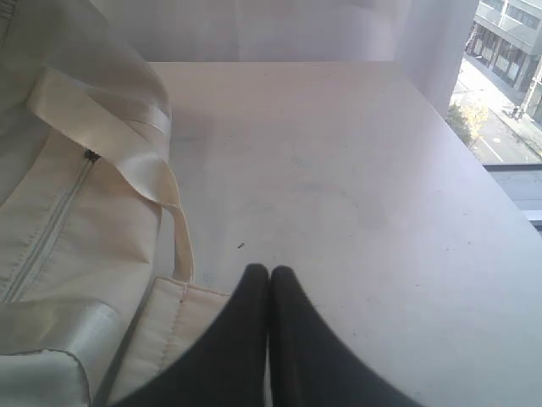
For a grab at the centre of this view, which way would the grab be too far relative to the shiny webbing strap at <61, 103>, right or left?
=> right
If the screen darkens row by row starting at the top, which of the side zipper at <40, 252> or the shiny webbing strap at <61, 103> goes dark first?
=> the shiny webbing strap
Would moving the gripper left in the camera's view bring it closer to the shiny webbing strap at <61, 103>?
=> yes
